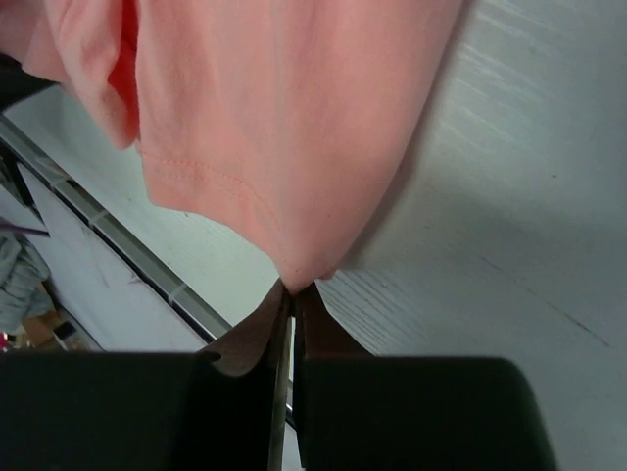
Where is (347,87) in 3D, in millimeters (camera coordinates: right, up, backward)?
(8, 37, -93)

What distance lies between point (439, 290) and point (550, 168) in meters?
0.051

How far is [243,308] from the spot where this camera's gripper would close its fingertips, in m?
0.079

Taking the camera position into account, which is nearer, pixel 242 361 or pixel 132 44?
pixel 242 361

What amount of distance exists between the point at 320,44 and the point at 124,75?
0.271 feet

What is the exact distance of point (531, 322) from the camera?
0.352ft

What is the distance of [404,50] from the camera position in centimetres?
8.3

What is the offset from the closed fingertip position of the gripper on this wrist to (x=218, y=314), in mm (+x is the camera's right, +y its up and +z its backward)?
(-55, -31, -100)

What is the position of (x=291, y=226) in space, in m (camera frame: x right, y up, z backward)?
(-0.007, 0.005, -0.122)

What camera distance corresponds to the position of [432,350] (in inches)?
5.47

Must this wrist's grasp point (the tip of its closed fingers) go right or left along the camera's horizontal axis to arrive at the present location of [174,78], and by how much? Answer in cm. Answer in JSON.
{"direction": "left", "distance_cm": 3.9}

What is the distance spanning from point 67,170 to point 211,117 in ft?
0.679

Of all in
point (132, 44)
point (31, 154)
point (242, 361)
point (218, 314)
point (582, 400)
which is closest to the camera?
point (242, 361)

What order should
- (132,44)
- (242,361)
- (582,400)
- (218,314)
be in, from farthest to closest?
(218,314)
(132,44)
(582,400)
(242,361)

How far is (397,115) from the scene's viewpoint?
93 millimetres

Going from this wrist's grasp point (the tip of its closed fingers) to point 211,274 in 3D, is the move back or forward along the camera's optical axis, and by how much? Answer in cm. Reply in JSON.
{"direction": "forward", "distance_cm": 7.0}

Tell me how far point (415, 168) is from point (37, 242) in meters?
0.558

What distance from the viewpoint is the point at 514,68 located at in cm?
7.8

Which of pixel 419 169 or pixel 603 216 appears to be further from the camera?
pixel 419 169

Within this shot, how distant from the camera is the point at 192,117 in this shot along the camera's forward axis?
0.136 m

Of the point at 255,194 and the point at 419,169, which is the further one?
the point at 255,194

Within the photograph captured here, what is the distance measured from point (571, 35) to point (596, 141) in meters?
0.021

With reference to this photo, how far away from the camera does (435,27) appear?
0.261 ft

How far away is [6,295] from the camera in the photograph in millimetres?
596

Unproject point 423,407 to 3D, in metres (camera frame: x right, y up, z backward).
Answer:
(0.009, -0.013, -0.031)

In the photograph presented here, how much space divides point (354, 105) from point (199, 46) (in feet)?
0.190

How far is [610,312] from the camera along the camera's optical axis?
0.303 ft
